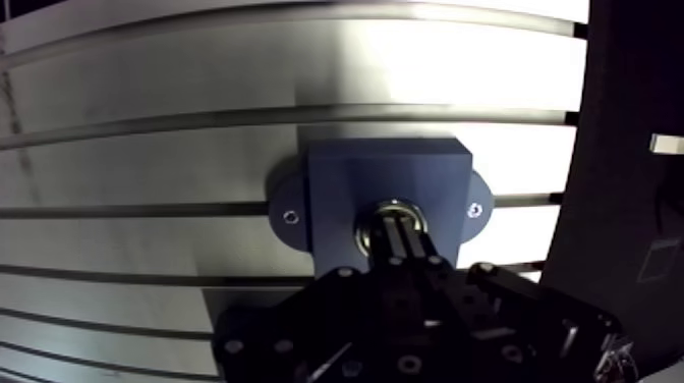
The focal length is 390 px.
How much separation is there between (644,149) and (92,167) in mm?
1733

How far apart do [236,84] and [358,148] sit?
65mm

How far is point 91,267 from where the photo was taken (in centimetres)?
22.3

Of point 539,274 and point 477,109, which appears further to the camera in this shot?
point 539,274

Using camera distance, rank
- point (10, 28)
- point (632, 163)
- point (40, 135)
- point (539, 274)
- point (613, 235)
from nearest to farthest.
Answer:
point (10, 28) < point (40, 135) < point (539, 274) < point (632, 163) < point (613, 235)

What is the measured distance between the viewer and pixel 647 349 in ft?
5.867

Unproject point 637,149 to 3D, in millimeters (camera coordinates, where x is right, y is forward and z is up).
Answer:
(1234, 1183, 184)

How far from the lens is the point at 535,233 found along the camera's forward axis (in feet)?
0.708

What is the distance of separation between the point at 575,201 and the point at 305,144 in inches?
57.25

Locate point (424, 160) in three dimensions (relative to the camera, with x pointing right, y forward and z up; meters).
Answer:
(0.043, 0.169, 0.016)

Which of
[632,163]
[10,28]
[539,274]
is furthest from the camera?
[632,163]

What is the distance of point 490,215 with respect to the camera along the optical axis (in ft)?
0.644

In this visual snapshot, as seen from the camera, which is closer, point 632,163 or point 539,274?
point 539,274

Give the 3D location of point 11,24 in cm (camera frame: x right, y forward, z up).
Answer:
(-17.9, 15.2, 9.7)

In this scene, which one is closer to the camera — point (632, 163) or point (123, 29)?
point (123, 29)

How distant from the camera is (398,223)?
0.549ft

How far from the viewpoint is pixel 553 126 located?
18.6 cm

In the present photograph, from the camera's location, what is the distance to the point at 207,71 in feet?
0.567

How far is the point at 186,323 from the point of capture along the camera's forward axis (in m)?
0.244

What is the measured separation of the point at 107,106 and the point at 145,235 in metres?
0.079

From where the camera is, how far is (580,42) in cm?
16.5

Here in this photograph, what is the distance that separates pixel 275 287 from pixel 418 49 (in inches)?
6.17

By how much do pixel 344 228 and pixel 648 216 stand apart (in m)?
1.849
